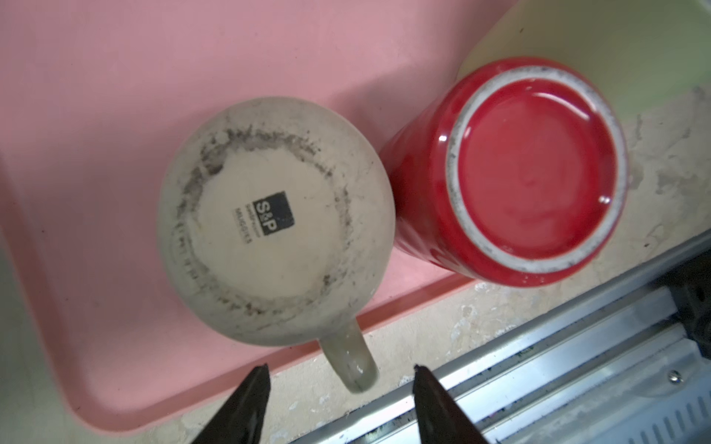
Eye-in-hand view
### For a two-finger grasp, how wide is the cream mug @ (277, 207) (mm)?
79 millimeters

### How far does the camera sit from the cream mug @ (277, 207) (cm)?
7.8 centimeters

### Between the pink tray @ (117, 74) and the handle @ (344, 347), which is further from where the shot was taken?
the pink tray

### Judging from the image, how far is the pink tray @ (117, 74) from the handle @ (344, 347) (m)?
0.204 meters

